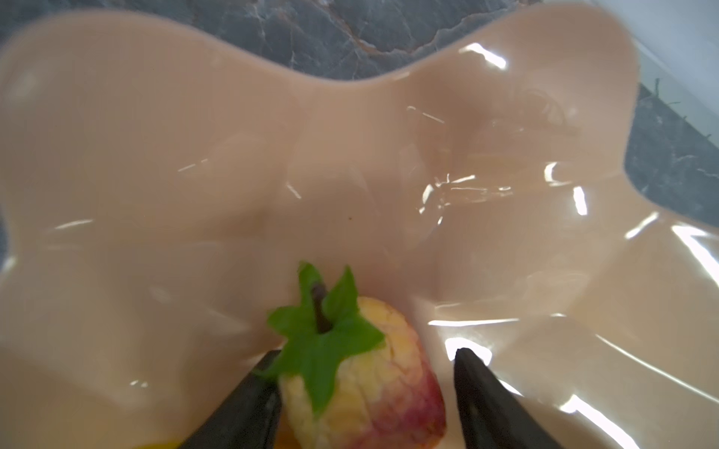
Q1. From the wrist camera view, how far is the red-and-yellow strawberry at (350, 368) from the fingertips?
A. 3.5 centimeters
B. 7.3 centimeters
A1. A.

